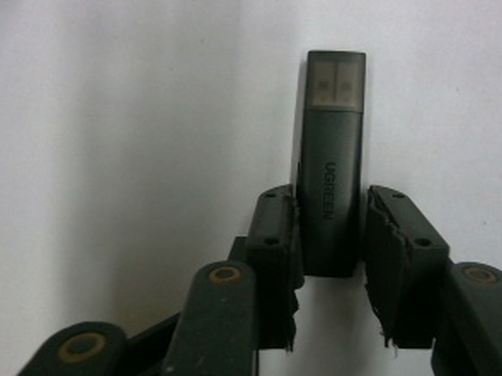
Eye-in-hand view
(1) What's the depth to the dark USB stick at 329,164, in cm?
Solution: approx. 8.9 cm
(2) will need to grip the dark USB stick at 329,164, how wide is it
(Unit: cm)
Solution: approx. 1.4 cm
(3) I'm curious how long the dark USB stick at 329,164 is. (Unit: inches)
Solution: approx. 2.3 in
